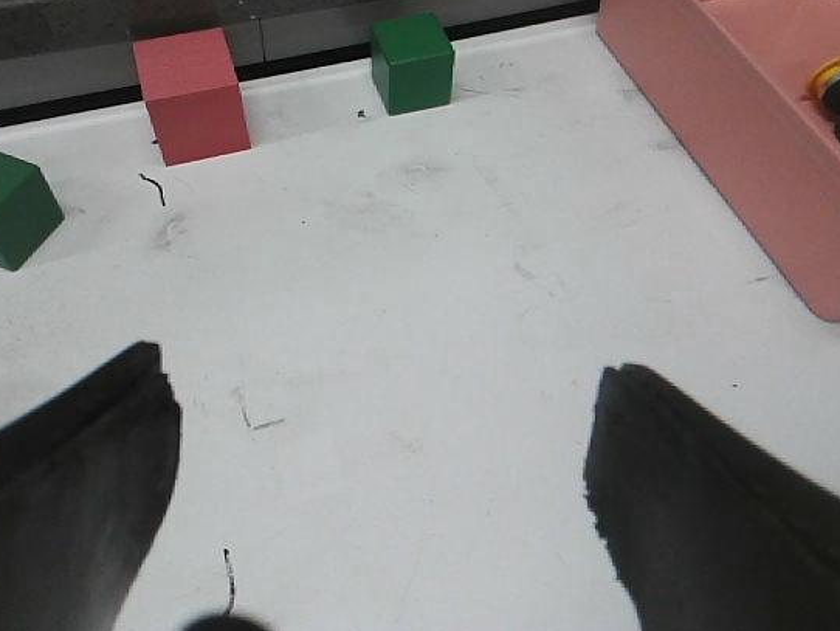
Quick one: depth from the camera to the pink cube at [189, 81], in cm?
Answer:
approx. 48.0 cm
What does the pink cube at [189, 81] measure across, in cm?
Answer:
approx. 5.6 cm
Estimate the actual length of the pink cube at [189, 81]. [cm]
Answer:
approx. 8.2 cm
